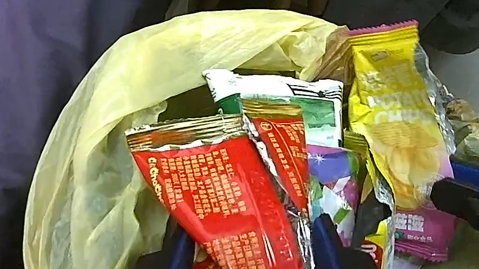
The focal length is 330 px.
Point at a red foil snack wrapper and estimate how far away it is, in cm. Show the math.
Position in the image: (201, 168)
Opposite edges: (180, 225), (276, 189)
Span in the image = √((276 − 180)² + (225 − 189)²) = 103 px
Physical span ≈ 3.2 cm
Depth = focal length × physical span / span in the image = 330 × 3.2 / 103 = 10.3 cm
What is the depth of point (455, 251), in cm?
15.2
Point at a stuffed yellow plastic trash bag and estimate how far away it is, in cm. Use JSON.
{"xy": [93, 217], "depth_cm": 10.5}
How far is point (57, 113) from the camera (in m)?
0.20
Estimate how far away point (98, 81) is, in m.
0.14
